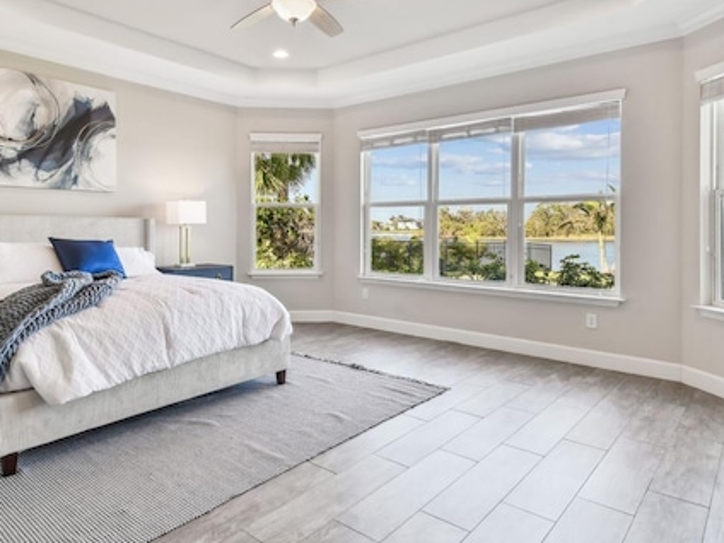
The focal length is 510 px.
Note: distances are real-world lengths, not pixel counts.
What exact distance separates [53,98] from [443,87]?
356cm

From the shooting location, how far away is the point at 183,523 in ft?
6.27

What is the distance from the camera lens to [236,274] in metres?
5.74

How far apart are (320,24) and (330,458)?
261cm

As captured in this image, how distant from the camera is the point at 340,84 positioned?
5.17 m

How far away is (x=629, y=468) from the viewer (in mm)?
2525

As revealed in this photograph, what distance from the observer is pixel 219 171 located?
5.47 meters

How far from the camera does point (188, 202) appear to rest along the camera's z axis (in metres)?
4.76

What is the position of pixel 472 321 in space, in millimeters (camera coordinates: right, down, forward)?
(1015, 459, 4964)

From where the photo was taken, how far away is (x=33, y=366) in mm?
2117

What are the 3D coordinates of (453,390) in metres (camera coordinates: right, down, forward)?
(0.60, 0.79, 3.59)

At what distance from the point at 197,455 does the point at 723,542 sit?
2.11 m

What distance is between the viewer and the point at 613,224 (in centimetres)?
423

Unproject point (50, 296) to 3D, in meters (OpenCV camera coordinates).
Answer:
(-1.54, 0.12, 2.39)

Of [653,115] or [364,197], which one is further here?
[364,197]

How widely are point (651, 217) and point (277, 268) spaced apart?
144 inches

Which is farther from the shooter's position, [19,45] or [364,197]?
[364,197]

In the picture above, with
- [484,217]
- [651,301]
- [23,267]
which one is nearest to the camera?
[23,267]

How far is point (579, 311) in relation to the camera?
4.38m

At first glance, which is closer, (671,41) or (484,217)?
(671,41)

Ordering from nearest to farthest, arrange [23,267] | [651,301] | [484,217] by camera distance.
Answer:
[23,267], [651,301], [484,217]

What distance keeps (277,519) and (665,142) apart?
3.72m

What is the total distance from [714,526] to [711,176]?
2.55 metres
